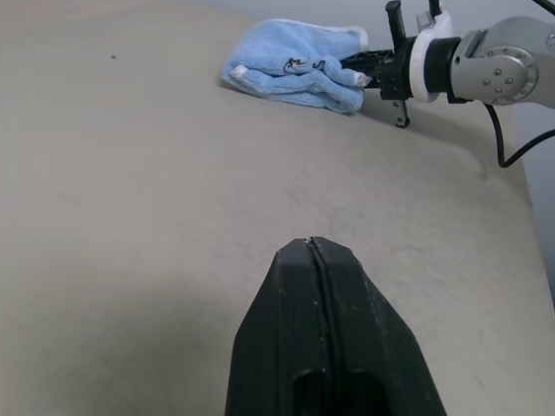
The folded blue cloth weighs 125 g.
Can you tell if pixel <172, 300> is closer to the camera than pixel <487, 190>? Answer in JSON.
=> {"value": true}
please estimate depth for pixel <421, 264>
I need it in cm. Answer in JSON.
=> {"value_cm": 25}
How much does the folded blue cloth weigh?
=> 125 g
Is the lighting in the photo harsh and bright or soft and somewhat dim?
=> soft and somewhat dim
Say the depth of the towel seen at <296, 62>. I need it in cm. Answer in JSON.
=> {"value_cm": 41}
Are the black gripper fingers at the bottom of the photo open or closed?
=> closed
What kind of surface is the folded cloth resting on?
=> a plain beige surface
